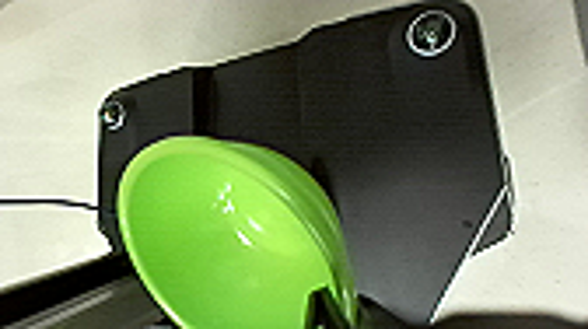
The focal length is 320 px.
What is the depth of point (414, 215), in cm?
38.2
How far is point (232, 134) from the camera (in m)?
0.53
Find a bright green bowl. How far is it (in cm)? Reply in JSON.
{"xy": [218, 236], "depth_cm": 18.4}
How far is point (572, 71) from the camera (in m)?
0.57
